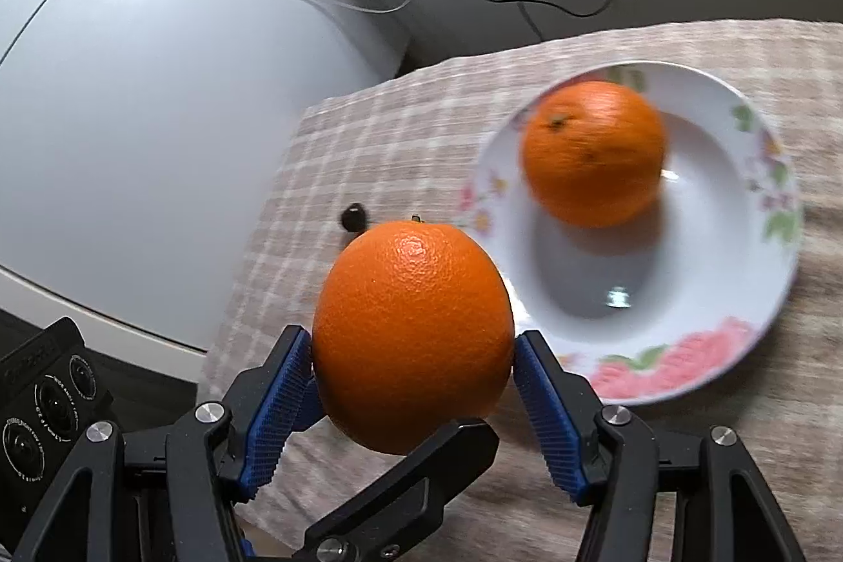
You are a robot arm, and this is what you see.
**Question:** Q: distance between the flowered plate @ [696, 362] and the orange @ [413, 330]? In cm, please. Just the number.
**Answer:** 11.2

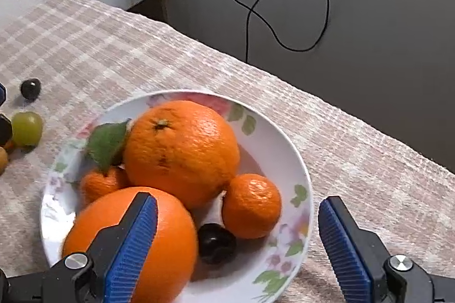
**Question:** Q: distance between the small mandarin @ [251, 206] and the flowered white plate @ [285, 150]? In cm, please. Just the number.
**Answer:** 5.7

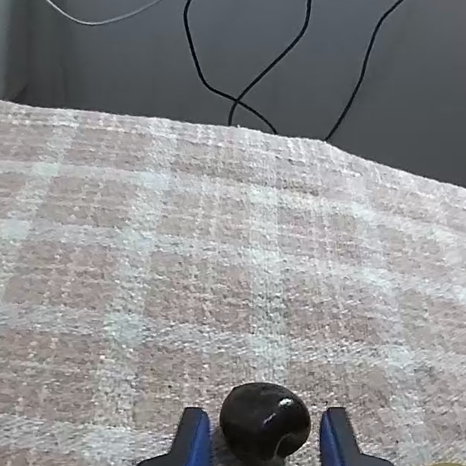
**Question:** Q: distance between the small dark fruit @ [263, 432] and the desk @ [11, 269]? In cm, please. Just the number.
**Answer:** 10.1

